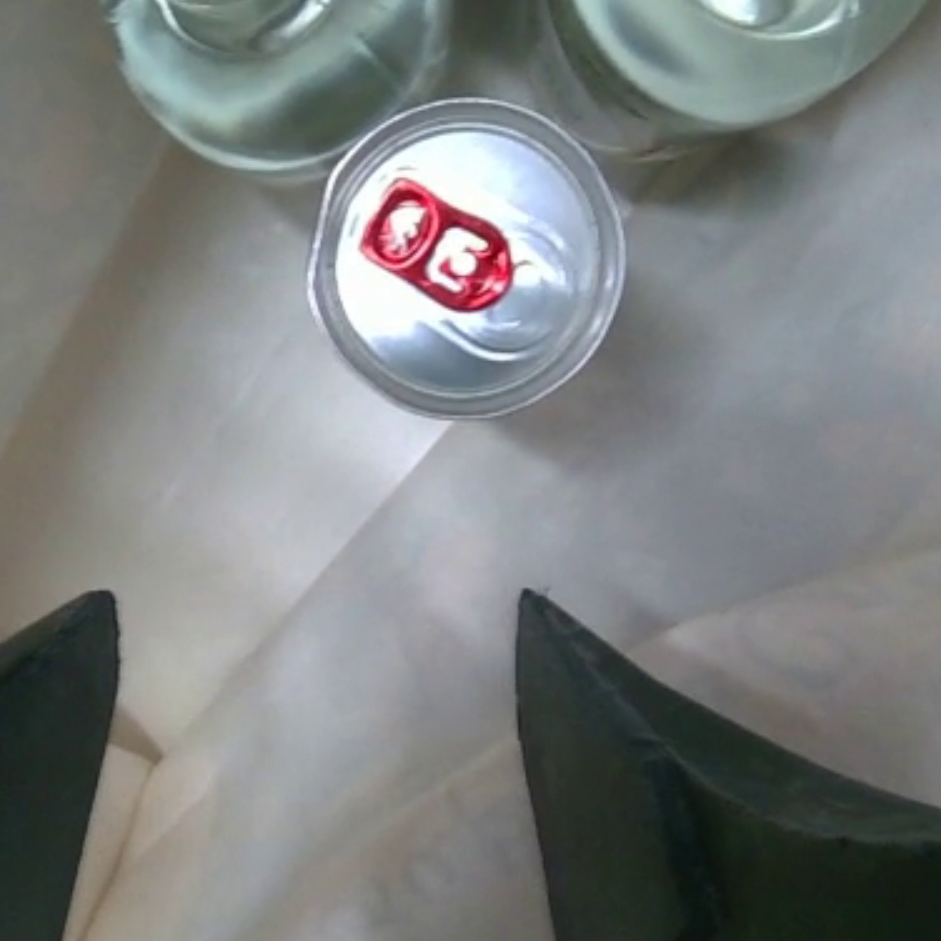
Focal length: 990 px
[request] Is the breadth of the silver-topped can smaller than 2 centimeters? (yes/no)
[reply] no
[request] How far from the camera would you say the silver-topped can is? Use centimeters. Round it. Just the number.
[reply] 16
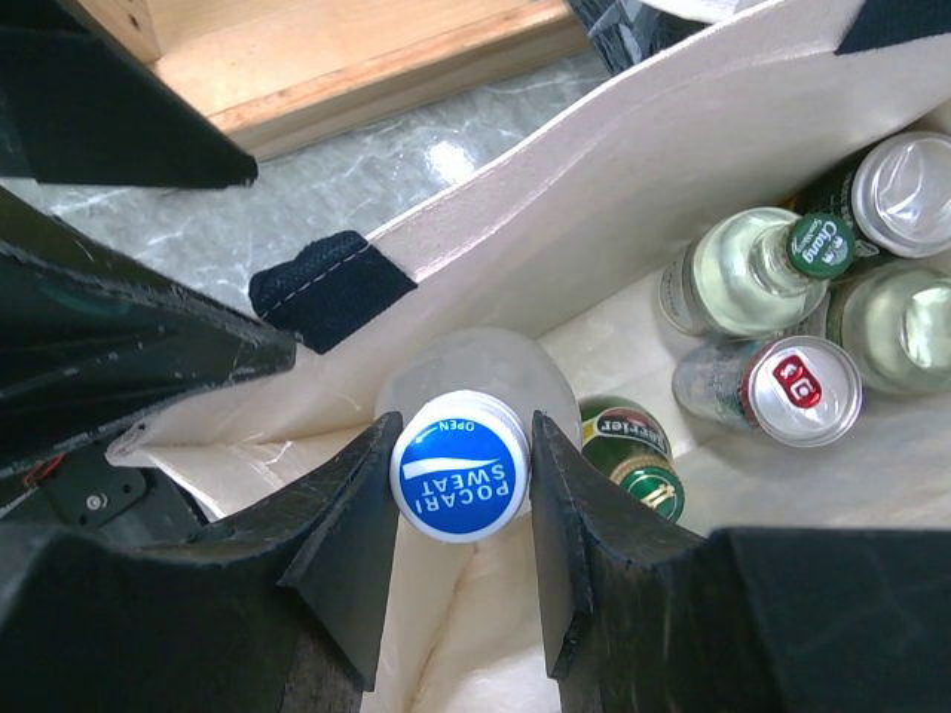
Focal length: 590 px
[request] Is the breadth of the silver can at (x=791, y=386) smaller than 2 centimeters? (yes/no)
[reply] no
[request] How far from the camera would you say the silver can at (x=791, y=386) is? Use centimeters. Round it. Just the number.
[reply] 27
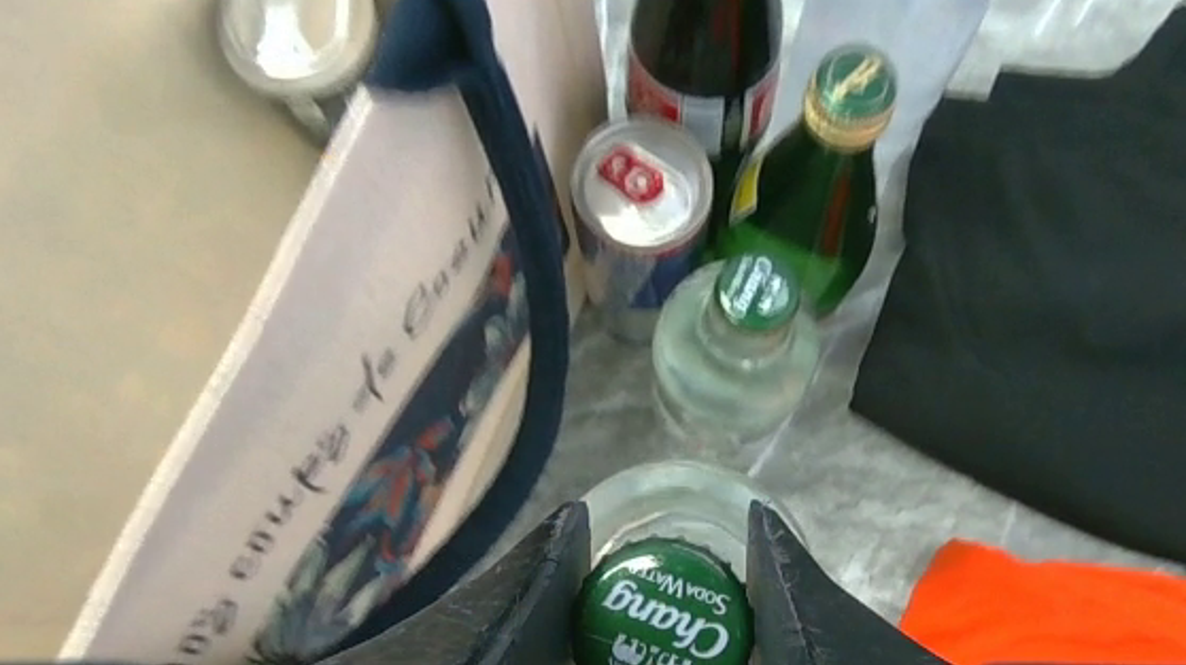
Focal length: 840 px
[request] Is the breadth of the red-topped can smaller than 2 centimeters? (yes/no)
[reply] no
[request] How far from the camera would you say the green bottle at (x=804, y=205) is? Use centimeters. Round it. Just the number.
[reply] 31
